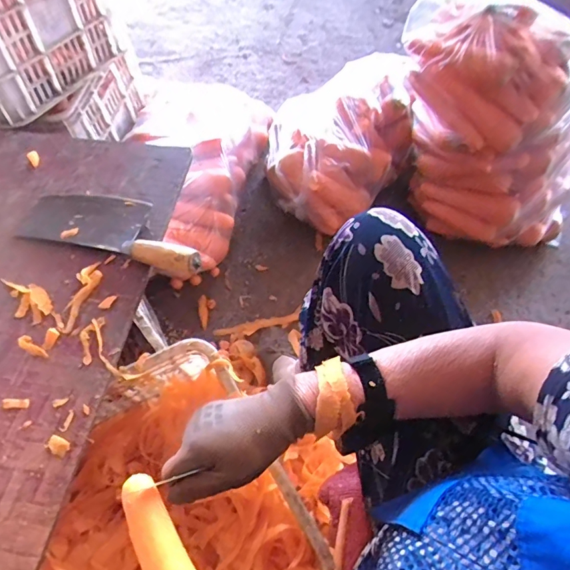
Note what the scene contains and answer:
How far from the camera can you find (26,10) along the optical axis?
69.5 centimetres

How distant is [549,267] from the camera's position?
94.1 cm

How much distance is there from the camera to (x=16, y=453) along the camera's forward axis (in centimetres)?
44.3

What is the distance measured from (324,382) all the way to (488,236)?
2.161 ft

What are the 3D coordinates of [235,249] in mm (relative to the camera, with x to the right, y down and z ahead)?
(-115, -82, 1013)

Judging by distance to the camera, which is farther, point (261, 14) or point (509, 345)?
point (261, 14)

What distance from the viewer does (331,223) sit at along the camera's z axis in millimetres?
934

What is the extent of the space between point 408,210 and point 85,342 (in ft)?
2.375

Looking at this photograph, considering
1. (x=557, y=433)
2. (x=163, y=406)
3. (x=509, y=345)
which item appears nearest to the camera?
(x=557, y=433)

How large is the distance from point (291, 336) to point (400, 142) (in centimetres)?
47.4

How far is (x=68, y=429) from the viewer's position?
0.452 metres

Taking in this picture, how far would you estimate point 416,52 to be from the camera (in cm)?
78.7

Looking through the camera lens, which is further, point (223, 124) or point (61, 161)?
point (223, 124)

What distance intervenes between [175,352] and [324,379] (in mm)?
259

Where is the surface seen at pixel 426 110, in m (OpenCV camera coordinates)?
(0.269, -0.330, 0.831)

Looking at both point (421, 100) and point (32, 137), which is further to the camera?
point (421, 100)

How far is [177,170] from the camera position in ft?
2.080

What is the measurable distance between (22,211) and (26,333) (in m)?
0.196

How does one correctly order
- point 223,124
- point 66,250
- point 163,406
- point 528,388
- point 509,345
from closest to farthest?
point 528,388 < point 509,345 < point 66,250 < point 163,406 < point 223,124

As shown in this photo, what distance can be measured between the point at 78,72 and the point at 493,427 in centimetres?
88.0

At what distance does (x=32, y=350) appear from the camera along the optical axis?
500 mm

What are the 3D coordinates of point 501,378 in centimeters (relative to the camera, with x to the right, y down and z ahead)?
(18.5, 8.0, 35.5)

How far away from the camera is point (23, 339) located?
0.506 meters
